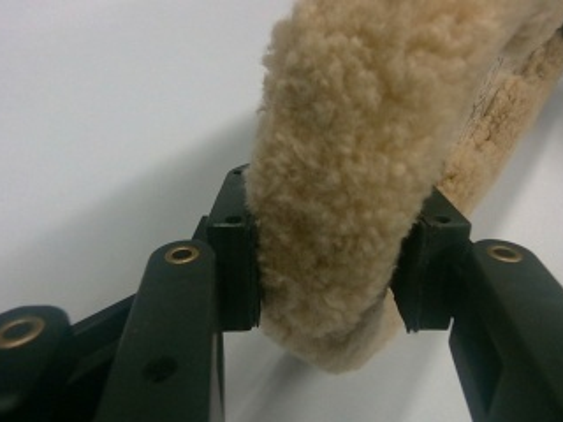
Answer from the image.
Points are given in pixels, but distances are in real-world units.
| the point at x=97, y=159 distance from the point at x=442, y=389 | 166 mm. |
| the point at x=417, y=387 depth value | 141 mm. |
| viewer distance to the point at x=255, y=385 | 128 mm. |
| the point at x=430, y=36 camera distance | 66 mm. |
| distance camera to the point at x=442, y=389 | 143 mm. |
